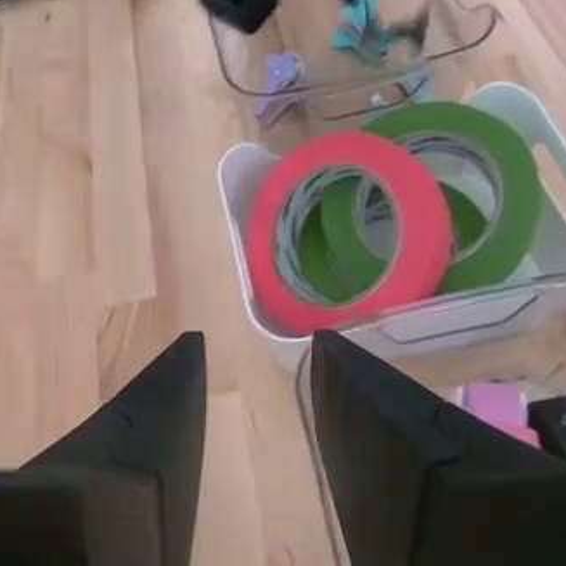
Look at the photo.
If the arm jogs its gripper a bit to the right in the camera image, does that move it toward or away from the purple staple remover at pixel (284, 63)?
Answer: Toward.
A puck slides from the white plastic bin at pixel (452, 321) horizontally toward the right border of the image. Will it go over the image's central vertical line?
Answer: No.
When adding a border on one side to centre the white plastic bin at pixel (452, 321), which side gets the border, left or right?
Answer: Right.
